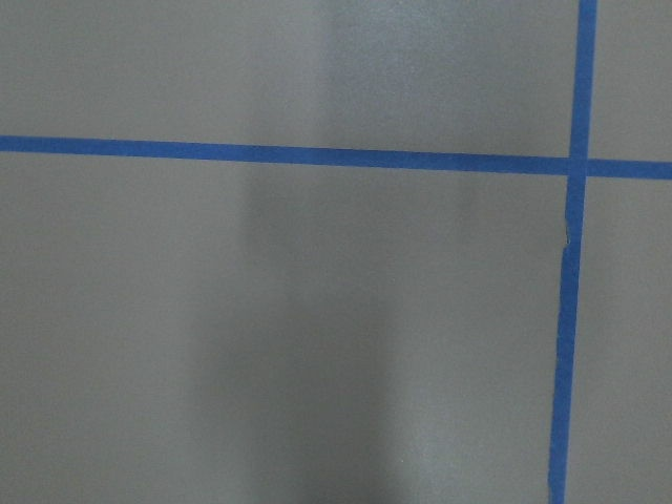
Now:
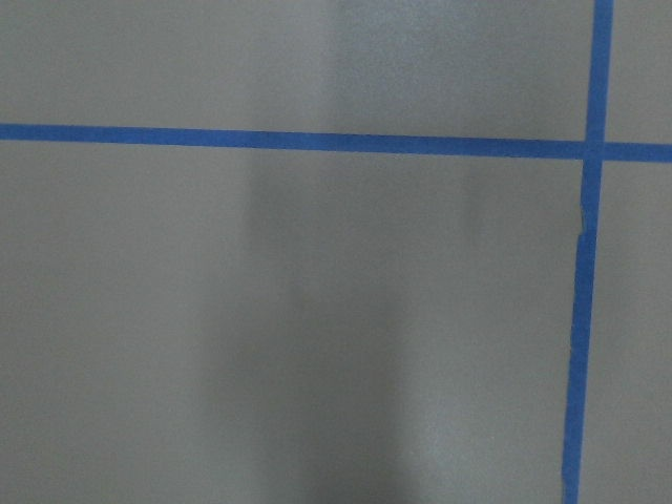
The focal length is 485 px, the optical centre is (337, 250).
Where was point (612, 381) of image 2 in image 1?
[596, 390]
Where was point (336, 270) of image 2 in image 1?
[329, 281]
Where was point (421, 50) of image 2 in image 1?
[412, 69]
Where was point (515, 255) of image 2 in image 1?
[502, 267]
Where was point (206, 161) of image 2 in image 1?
[201, 173]
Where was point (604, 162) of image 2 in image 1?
[587, 177]
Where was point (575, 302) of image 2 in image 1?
[561, 313]
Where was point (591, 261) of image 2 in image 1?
[575, 274]
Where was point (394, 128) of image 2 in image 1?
[385, 143]
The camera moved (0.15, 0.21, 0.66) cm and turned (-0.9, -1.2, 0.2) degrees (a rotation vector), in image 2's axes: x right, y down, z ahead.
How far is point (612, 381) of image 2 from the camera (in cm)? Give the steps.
Match in image 1: (596, 390)
Lens distortion: small
Corrected for the turn = (596, 390) rotated by (0.9, 1.2, -0.2) degrees = (609, 382)
Disparity in x = 609 - 612 = -3 px, too small to triangulate
Depth ≈ 26.4 cm
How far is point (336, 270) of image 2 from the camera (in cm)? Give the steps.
Match in image 1: (329, 281)
Lens distortion: small
Corrected for the turn = (329, 281) rotated by (0.9, 1.2, -0.2) degrees = (339, 273)
Disparity in x = 339 - 336 = 3 px, too small to triangulate
Depth ≈ 27.7 cm
